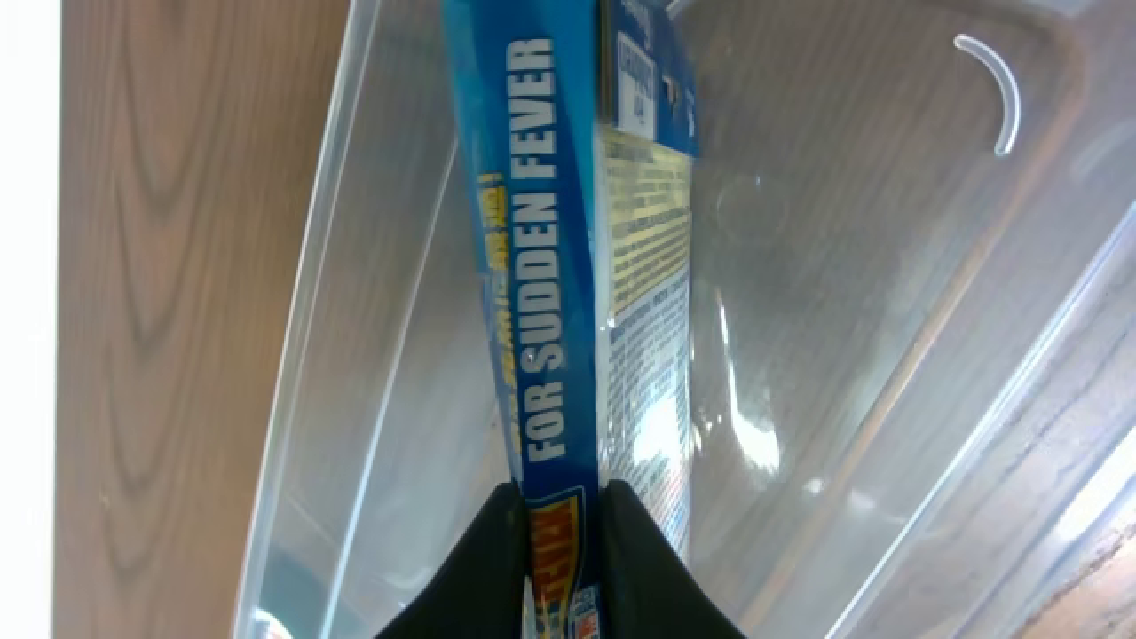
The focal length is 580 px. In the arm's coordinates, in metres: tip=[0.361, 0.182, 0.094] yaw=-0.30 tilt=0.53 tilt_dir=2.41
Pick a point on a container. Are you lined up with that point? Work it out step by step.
Container: pixel (913, 293)
Going straight down, the gripper lands at: (561, 528)
Error right in the picture ~ 0.051 m
Error up in the picture ~ 0.027 m
Picture right, in the arm's axes = (cos(yaw), sin(yaw)) = (cos(-0.30), sin(-0.30)) = (0.955, -0.296)
Picture up, in the arm's axes = (-sin(yaw), cos(yaw)) = (0.296, 0.955)
Move = error right * picture right + error up * picture up = 0.051 * (0.955, -0.296) + 0.027 * (0.296, 0.955) = (0.057, 0.011) m
New position = tip + move = (0.361, 0.182) + (0.057, 0.011) = (0.418, 0.193) m
Distance to move = sqrt(0.057**2 + 0.011**2) = 0.058 m
Lined up (within 0.02 m)? 0.058 >= 0.02, so no
